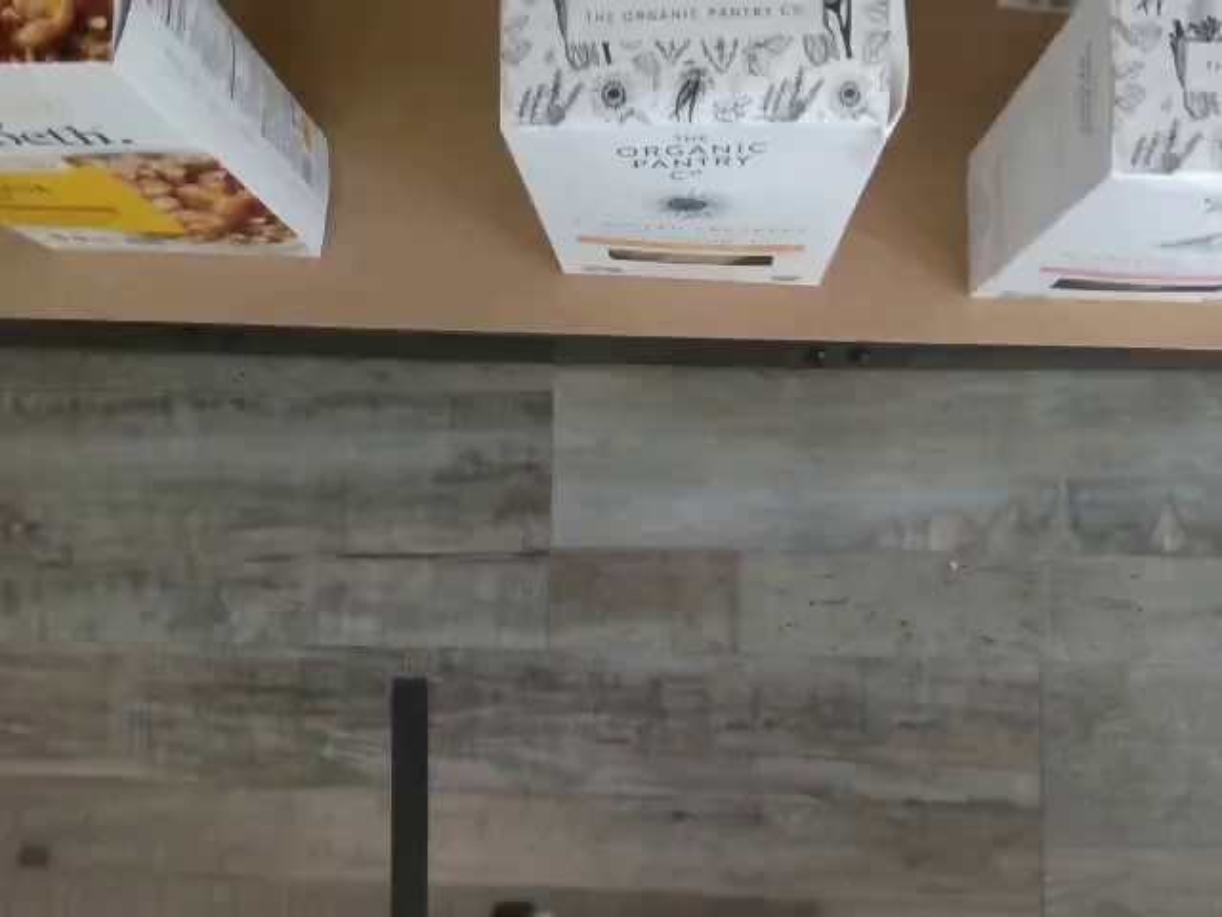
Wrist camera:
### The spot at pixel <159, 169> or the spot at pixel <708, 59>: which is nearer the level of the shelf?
the spot at pixel <159, 169>

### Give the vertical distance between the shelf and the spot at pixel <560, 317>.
0.0 cm

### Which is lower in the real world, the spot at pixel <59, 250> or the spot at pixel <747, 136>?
the spot at pixel <59, 250>

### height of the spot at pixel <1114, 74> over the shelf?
17.9 cm

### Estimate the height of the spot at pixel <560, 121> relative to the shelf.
18.1 cm

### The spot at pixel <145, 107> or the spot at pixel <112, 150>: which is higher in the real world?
the spot at pixel <145, 107>

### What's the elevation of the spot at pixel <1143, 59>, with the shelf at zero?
18.1 cm

